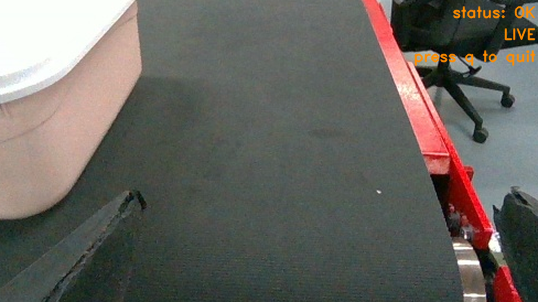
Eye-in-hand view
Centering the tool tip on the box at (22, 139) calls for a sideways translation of 199 mm left.
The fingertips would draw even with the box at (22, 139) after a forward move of 188 mm.
